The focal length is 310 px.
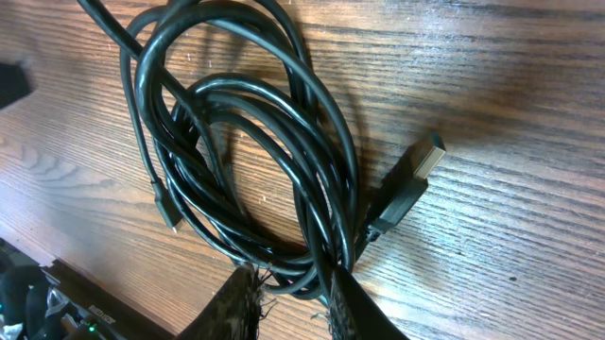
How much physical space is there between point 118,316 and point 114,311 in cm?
1.1

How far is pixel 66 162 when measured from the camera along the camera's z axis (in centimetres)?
26.8

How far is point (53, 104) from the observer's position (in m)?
0.229

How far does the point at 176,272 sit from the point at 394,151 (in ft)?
0.732

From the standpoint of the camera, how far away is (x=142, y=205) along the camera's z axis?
23.3cm

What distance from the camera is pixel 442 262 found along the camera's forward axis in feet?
0.409

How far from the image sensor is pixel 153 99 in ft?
0.381

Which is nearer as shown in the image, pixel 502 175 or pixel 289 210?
pixel 502 175

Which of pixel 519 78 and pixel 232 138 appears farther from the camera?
pixel 232 138

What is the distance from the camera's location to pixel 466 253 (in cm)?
11.8

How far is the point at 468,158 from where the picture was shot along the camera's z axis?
0.333 feet

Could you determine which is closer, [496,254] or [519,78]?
[519,78]

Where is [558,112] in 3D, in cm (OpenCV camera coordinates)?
(7.2, -1.5, 8.4)

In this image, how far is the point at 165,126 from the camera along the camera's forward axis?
0.428 ft

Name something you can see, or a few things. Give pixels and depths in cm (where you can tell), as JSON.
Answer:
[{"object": "cables", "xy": [336, 161]}, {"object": "silver-tipped plug", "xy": [421, 164], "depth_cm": 10.0}]

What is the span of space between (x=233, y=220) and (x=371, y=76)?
0.097m

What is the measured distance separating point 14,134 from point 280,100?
1.098 feet

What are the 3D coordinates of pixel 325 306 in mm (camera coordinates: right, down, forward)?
(15, 79, 175)
